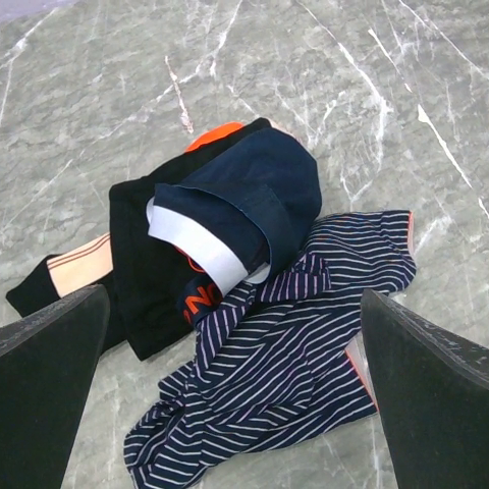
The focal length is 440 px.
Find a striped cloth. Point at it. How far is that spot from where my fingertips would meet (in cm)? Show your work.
Where the fingertips would meet: at (232, 299), depth ≈ 14.9 cm
Striped cloth: at (268, 389), depth ≈ 31.4 cm
Forward = object depth − fingertip depth = 31.4 − 14.9 = 16.5 cm
Right of the fingertips ≈ 1.9 cm
Down from the fingertips ≈ 8.4 cm
Total distance = √(forward² + right² + down²) = √(16.5² + 1.9² + 8.4²) = 18.6 cm
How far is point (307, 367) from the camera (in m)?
0.326
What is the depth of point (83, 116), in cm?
44.5
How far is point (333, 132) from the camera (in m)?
0.433
